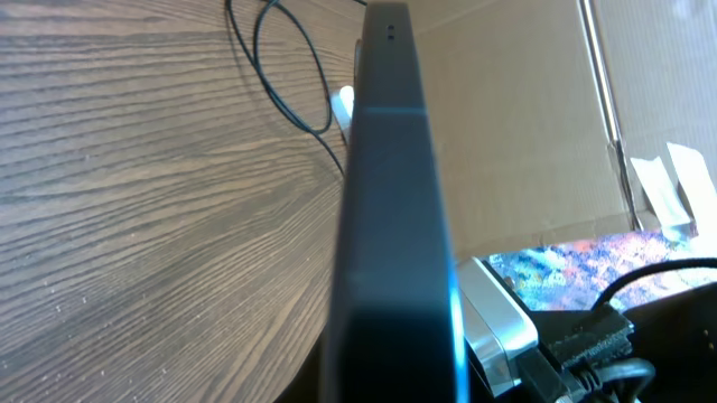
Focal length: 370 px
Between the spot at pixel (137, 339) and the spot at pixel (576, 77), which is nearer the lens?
the spot at pixel (137, 339)
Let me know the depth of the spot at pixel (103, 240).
225 mm
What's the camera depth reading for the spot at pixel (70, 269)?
205 mm
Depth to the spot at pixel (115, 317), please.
221 mm
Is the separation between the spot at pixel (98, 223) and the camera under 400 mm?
yes
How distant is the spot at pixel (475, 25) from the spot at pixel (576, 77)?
248 mm
